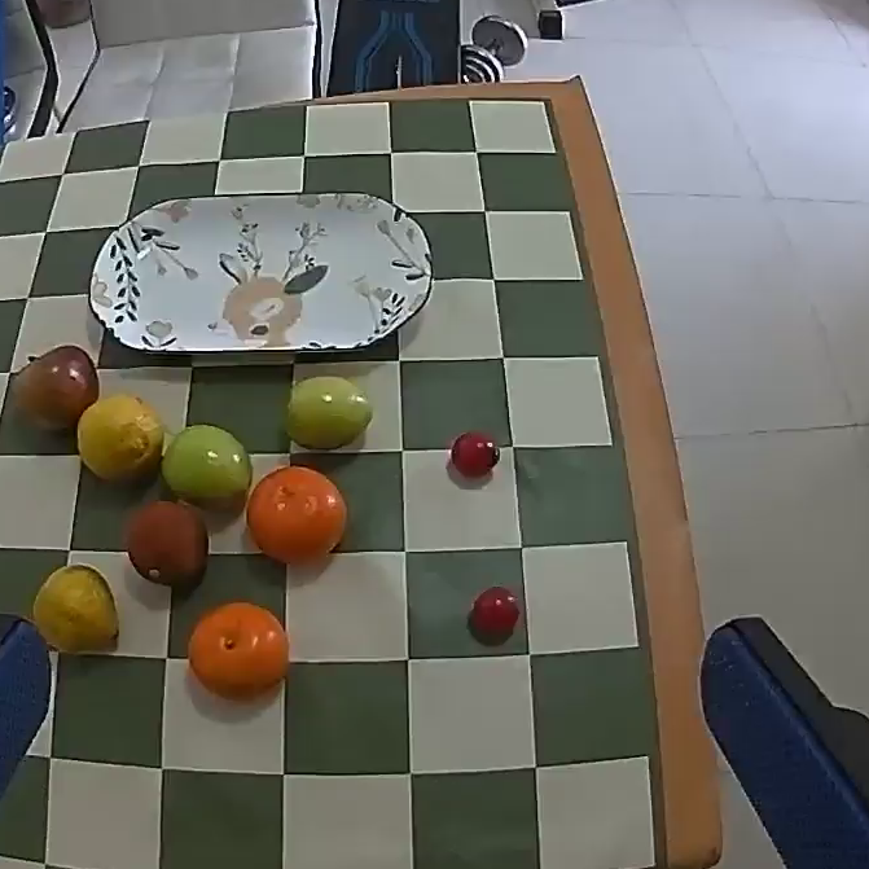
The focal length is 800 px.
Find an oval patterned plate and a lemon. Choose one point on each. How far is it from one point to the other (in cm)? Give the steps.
Oval patterned plate: pixel (216, 272), depth ≈ 63.9 cm
Lemon: pixel (71, 605), depth ≈ 46.4 cm
Difference across the image ≈ 24.0 cm
Depth difference = 63.9 - 46.4 = 17.5 cm
Straight-line distance = √(difference across the image² + depth difference²) = √(24.0² + 17.5²) = 29.7 cm
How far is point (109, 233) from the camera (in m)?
0.68
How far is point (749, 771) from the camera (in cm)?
9.7
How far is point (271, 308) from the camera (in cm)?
61.9
